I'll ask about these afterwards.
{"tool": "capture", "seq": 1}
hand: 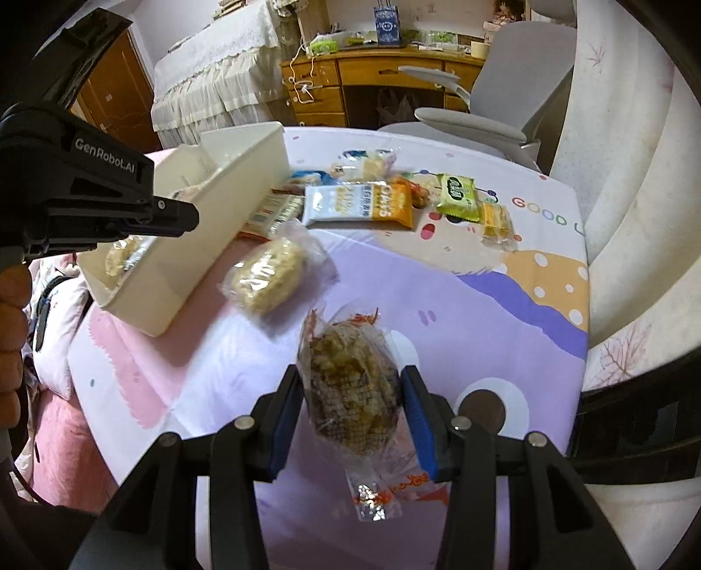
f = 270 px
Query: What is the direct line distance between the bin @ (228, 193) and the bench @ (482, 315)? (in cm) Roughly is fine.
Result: 29 cm
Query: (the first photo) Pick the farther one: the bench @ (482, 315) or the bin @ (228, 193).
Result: The bin
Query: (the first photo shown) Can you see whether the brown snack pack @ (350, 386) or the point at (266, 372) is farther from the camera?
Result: The point at (266, 372)
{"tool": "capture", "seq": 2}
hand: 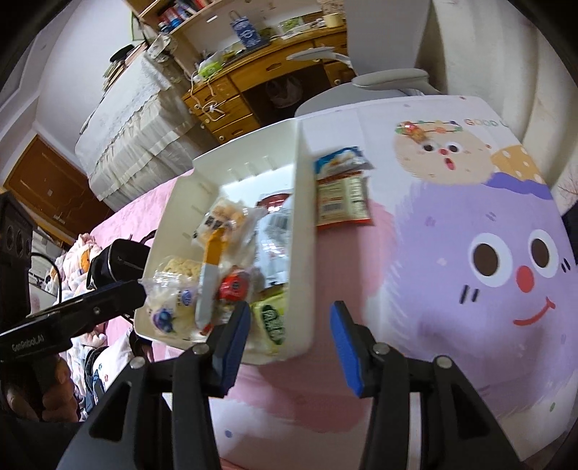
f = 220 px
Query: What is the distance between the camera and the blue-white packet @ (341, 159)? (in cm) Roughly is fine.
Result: 30 cm
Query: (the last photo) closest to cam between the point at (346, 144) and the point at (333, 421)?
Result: The point at (333, 421)
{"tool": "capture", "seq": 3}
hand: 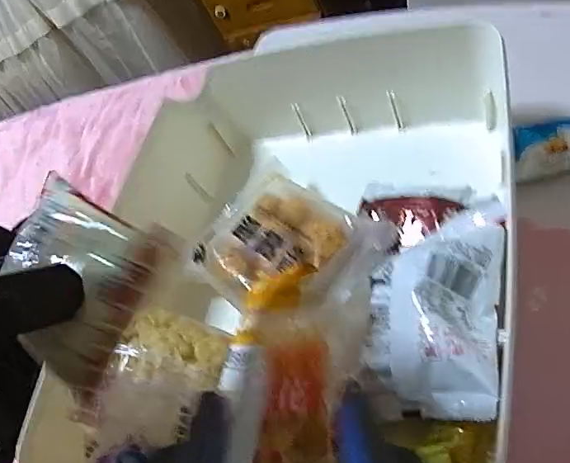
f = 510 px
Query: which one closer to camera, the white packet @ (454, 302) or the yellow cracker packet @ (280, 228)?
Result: The white packet
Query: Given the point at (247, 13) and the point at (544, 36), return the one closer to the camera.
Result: The point at (544, 36)
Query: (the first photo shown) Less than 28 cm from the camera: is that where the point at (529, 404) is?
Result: Yes
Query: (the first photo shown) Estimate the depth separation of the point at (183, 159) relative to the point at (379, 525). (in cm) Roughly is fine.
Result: 23 cm
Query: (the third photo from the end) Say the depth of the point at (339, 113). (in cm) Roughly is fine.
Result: 113 cm
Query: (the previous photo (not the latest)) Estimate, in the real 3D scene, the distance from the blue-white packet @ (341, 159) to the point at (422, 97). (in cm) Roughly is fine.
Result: 28 cm
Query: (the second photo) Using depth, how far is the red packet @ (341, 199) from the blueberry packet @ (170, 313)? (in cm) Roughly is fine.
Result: 25 cm
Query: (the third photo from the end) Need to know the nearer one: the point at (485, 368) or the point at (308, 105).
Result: The point at (485, 368)
